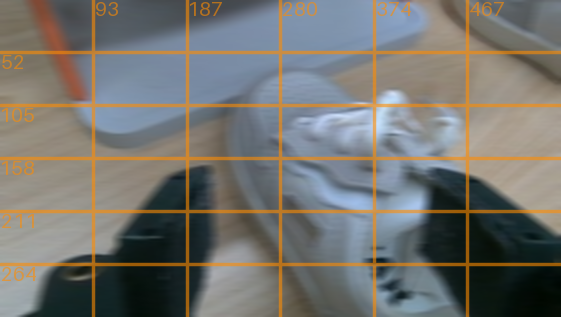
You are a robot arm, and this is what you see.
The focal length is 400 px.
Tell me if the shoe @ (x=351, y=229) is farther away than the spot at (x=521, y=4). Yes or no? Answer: No.
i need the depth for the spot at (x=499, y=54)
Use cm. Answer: 30.0 cm.
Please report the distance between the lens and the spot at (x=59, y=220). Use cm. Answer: 17.6 cm.
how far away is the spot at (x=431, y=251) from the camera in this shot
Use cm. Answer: 10.1 cm.
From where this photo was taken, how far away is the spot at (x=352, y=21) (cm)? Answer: 27.9 cm.
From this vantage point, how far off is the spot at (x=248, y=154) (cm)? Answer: 17.8 cm.
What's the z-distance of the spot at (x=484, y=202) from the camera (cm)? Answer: 8.2 cm.
